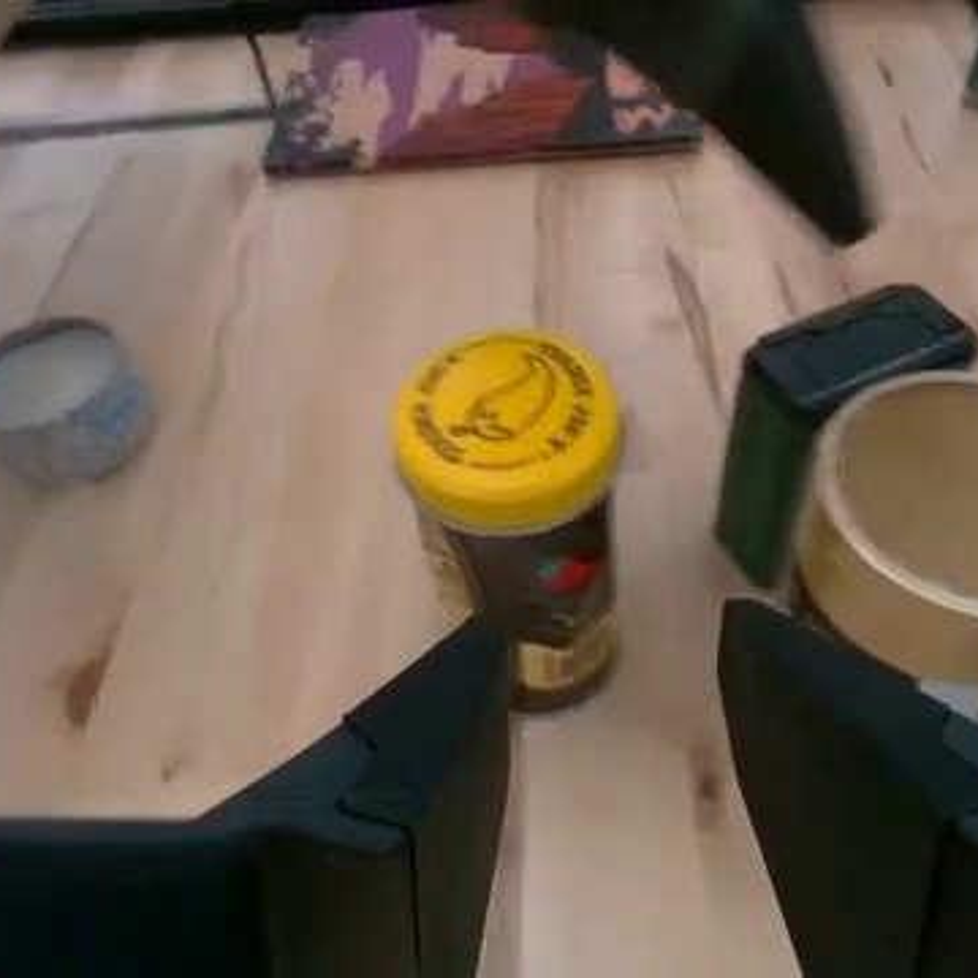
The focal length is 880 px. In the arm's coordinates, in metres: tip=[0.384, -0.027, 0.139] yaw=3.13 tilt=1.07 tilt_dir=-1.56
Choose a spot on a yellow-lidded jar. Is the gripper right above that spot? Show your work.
Yellow-lidded jar: pixel (509, 503)
Where the gripper would land: (602, 954)
Gap right in the image: about -0.018 m
Gap up in the image: about 0.054 m
Image right, in the arm's axes = (cos(yaw), sin(yaw)) = (cos(3.13), sin(3.13)) = (-1.000, 0.012)
Image up, in the arm's axes = (-sin(yaw), cos(yaw)) = (-0.012, -1.000)
Move = gap right * image right + gap up * image up = -0.018 * (-1.000, 0.012) + 0.054 * (-0.012, -1.000) = (0.017, -0.054) m
New position = tip + move = (0.384, -0.027) + (0.017, -0.054) = (0.401, -0.081) m
Length of the move = sqrt(0.017^2 + (-0.054)^2) = 0.057 m
Lined up (within 0.02 m)? 0.057 >= 0.02, so no
